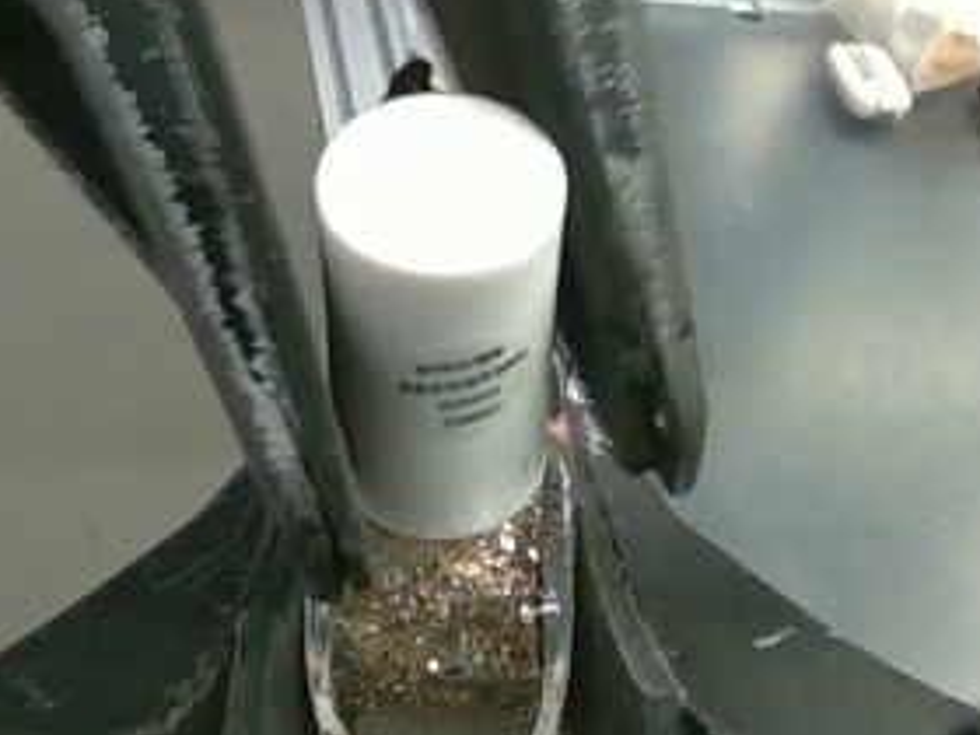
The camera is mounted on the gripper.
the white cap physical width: 1.4cm.
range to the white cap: 8.4cm.
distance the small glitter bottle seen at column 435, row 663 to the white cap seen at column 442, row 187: 4.0cm.
